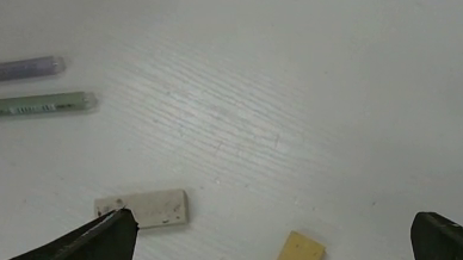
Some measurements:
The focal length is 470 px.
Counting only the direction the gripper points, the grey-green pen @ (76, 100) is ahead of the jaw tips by 13.9 cm.
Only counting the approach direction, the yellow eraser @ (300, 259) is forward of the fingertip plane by 4.7 cm.
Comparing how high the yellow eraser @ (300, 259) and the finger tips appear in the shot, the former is lower.
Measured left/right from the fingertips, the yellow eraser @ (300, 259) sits 1.6 cm right.
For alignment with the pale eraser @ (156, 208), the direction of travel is left.
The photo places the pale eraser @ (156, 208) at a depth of 27.5 cm.
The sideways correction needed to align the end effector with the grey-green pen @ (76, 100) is 12.4 cm left.
